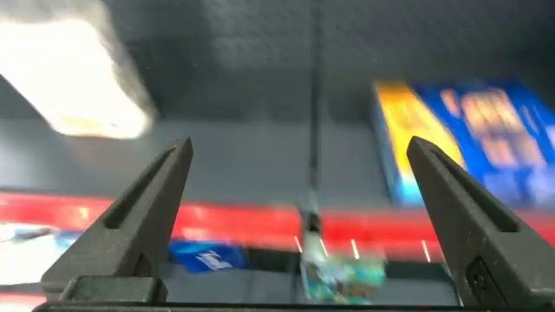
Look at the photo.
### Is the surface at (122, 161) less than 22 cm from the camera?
No

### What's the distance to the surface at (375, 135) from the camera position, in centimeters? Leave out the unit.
36.0

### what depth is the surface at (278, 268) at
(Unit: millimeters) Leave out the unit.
680

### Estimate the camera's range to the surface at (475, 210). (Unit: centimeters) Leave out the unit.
8.4

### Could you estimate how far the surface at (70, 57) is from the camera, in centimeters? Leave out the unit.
32.0

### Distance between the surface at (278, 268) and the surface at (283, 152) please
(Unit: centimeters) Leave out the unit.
42.5

